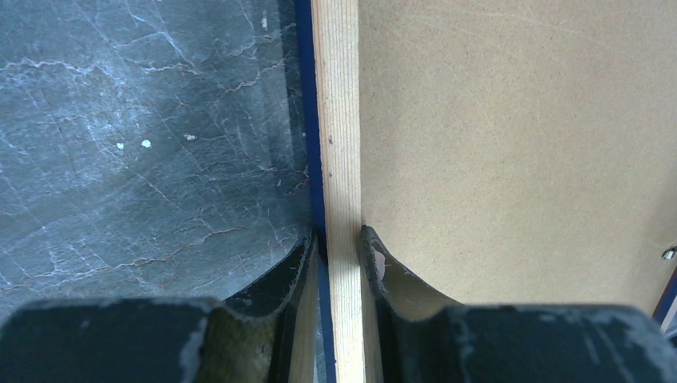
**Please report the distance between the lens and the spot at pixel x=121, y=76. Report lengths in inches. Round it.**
4 inches

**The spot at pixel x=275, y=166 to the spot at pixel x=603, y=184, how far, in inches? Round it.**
8 inches

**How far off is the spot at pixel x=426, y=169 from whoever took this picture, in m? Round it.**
0.15 meters

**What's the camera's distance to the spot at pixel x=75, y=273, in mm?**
120 millimeters

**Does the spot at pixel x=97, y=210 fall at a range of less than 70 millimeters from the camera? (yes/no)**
no

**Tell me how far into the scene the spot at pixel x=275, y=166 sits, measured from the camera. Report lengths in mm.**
133 millimeters

